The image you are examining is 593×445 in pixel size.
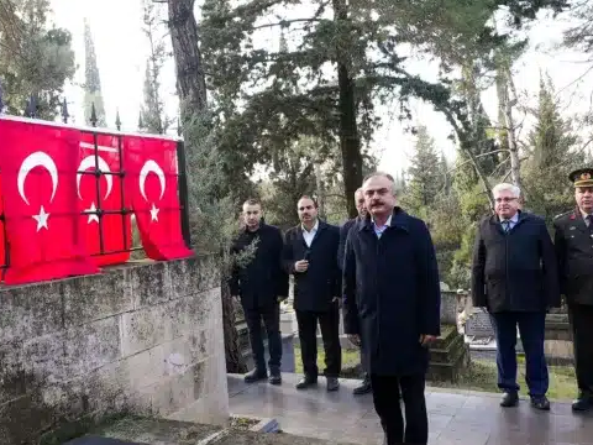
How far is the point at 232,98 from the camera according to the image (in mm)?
13749

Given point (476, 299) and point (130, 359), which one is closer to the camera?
point (130, 359)

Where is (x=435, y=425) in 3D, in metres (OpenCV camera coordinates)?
(1.27, 1.94, 6.47)

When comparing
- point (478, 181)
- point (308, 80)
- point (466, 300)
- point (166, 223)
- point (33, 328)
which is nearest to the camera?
point (33, 328)

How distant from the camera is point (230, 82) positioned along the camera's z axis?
13.5 m

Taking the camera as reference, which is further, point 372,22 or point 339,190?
point 339,190

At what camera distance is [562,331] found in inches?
447

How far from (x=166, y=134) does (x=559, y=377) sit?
7.11 m

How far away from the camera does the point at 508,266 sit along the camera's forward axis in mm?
6513

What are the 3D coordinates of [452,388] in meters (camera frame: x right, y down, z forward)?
(1.85, 2.05, 8.39)

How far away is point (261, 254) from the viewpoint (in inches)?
305

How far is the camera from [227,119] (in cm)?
1377

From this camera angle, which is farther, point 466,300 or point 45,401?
point 466,300

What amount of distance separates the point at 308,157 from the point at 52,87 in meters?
8.45

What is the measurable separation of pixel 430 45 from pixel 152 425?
29.2 ft

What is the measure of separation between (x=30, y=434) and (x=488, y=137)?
2410 centimetres

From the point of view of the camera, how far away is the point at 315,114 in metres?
14.4

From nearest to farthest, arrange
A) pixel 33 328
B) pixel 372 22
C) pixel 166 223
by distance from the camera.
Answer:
pixel 33 328 → pixel 166 223 → pixel 372 22

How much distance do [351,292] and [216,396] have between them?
154cm

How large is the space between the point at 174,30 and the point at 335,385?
5368 mm

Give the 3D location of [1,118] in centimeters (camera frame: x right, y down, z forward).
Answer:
(-185, -66, 363)

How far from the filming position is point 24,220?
3.75 m

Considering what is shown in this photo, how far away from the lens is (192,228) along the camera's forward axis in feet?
22.4
